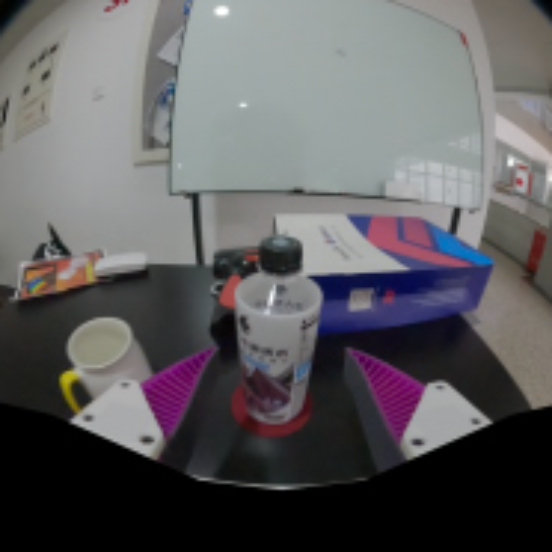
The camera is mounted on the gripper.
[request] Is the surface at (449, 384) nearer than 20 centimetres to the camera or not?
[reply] no
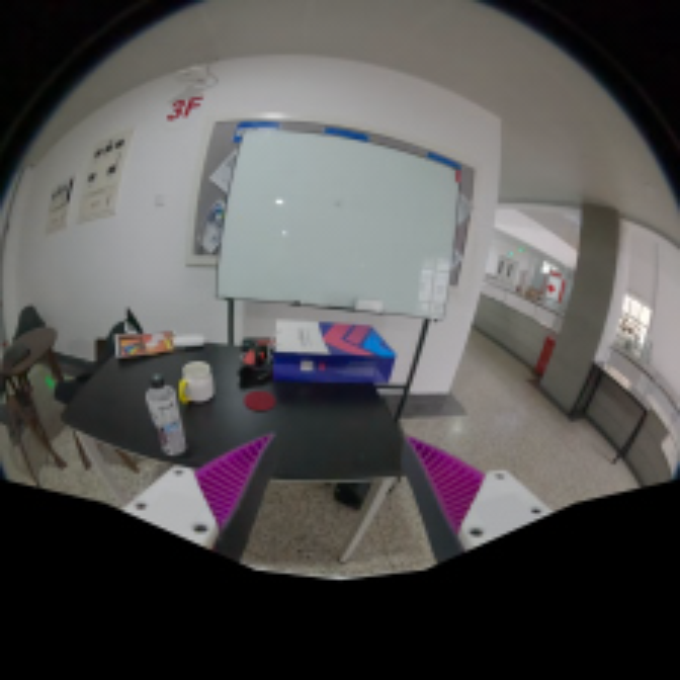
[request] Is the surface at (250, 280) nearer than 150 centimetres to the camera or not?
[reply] yes
